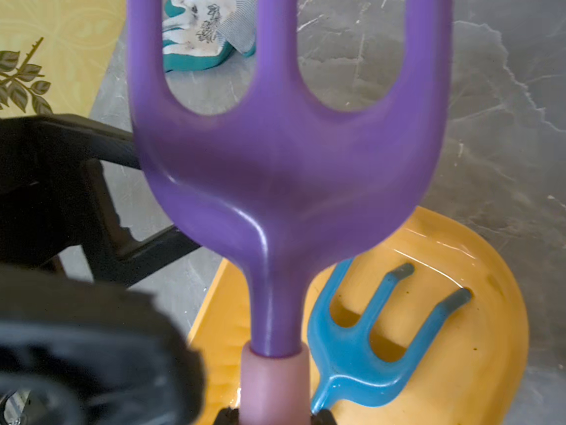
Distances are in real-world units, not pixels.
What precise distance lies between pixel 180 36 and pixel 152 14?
15.10 inches

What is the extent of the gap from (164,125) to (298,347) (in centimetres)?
5.8

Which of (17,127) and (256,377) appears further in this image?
(17,127)

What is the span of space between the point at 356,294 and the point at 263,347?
6.62 inches

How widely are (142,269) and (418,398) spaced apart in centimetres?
17.4

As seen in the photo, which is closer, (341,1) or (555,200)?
(555,200)

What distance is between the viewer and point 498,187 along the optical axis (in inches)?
8.46

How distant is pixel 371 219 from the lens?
7.6cm

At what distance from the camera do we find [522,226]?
20.2cm

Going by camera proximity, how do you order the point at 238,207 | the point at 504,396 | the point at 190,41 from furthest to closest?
1. the point at 190,41
2. the point at 504,396
3. the point at 238,207

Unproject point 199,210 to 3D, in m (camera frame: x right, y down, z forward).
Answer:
(-0.020, 0.000, 0.077)

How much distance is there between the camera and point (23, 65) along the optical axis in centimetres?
51.1

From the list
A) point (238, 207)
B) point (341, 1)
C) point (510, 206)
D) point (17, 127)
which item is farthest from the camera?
point (341, 1)

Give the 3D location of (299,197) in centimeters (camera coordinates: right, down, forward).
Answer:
(0.4, -0.3, 7.4)

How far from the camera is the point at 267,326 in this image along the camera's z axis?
77mm

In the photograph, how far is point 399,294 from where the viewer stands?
22.0cm

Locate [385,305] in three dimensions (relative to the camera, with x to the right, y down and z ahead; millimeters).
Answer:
(68, 59, 222)

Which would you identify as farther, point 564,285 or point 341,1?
point 341,1

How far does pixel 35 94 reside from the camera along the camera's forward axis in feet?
1.742

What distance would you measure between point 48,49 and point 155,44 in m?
0.610

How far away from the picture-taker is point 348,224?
0.248ft

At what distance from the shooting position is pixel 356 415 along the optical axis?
21.1 cm

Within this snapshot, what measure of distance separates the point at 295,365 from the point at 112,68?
583 millimetres
